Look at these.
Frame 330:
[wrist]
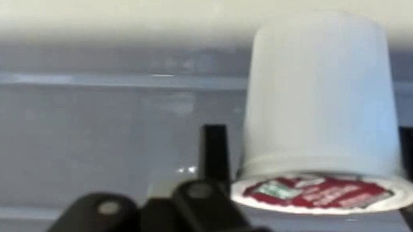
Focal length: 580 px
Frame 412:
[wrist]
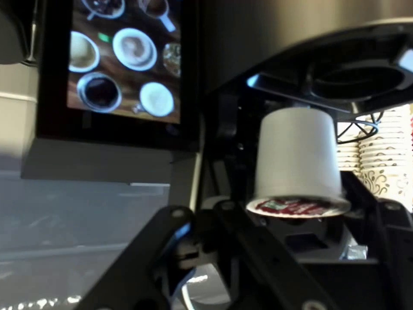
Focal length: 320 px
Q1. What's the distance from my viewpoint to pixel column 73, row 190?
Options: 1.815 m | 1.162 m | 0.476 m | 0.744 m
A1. 0.476 m

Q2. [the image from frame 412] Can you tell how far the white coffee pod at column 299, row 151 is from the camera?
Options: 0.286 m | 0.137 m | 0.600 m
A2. 0.137 m

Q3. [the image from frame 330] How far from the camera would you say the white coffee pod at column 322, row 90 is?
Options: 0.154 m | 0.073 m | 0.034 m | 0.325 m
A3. 0.154 m

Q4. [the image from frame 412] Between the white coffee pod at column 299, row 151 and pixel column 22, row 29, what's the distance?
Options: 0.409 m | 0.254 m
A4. 0.254 m

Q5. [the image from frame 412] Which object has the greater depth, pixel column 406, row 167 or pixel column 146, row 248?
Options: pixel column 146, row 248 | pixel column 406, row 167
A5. pixel column 406, row 167

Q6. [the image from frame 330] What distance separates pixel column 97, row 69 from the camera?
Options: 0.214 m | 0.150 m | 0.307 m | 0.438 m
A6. 0.438 m

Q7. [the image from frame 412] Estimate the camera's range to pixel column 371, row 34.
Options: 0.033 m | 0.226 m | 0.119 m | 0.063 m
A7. 0.119 m

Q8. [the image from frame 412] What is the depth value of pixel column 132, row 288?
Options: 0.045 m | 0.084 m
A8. 0.084 m

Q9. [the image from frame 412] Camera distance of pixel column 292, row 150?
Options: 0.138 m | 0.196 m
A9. 0.138 m

